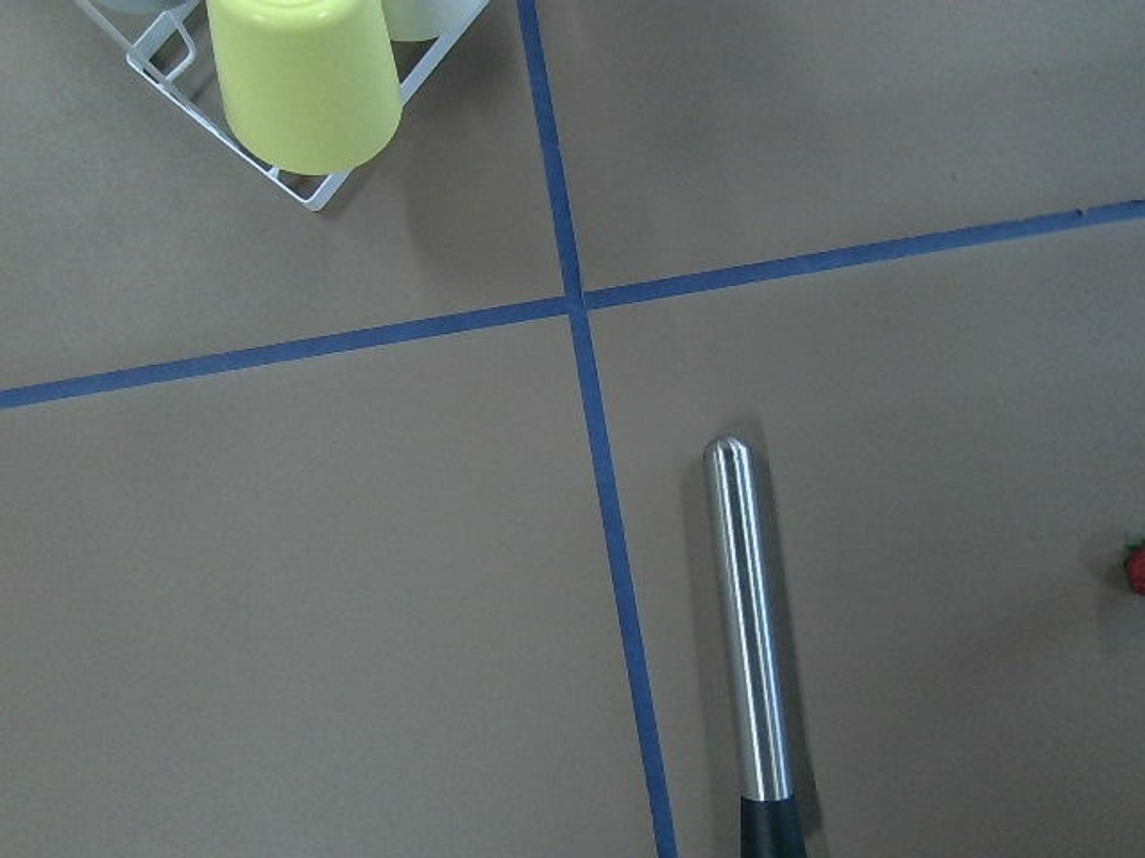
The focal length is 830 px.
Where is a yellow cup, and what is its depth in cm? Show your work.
Pixel: (308, 72)
Edge pixels: (220, 87), (398, 87)
Size in the image = 398 - 220 = 178 px
Physical size ≈ 6.9 cm
Distance from the camera = focal length × physical size / size in the image = 830 × 6.9 / 178 = 32.2 cm
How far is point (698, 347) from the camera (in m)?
0.43
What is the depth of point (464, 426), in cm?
43.0
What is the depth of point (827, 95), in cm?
43.6
